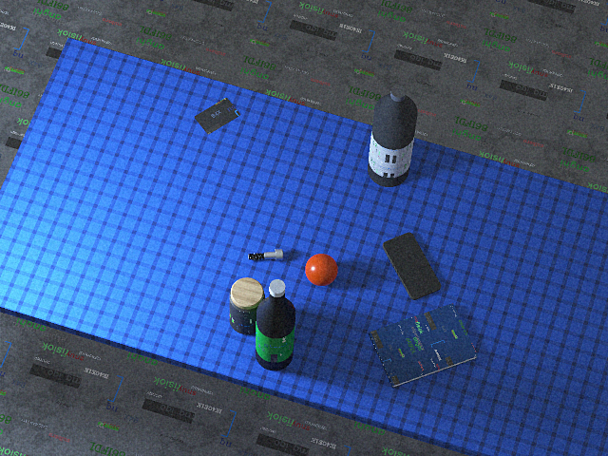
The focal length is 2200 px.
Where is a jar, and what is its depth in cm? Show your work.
Location: (245, 305)
Edge pixels: (229, 301), (256, 308)
Apparent size = sqrt((256 - 229)**2 + (308 - 301)**2) = 28 px
Actual size ~ 5.7 cm
Distance from the camera = focal length * actual size / apparent size = 2200 * 5.7 / 28 = 447.9 cm
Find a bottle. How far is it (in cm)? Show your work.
Location: (392, 138)
Edge pixels: (372, 132), (413, 138)
Apparent size = sqrt((413 - 372)**2 + (138 - 132)**2) = 41 px
Actual size ~ 8.5 cm
Distance from the camera = focal length * actual size / apparent size = 2200 * 8.5 / 41 = 456.1 cm
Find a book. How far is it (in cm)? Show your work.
Location: (423, 345)
Edge pixels: (380, 360), (465, 330)
Apparent size = sqrt((465 - 380)**2 + (360 - 330)**2) = 90 px
Actual size ~ 18.6 cm
Distance from the camera = focal length * actual size / apparent size = 2200 * 18.6 / 90 = 454.7 cm
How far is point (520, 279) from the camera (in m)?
4.518
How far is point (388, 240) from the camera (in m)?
4.542
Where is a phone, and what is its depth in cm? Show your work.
Location: (411, 266)
Edge pixels: (396, 237), (427, 294)
Apparent size = sqrt((427 - 396)**2 + (294 - 237)**2) = 65 px
Actual size ~ 14.1 cm
Distance from the camera = focal length * actual size / apparent size = 2200 * 14.1 / 65 = 477.2 cm
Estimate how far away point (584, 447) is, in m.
4.345
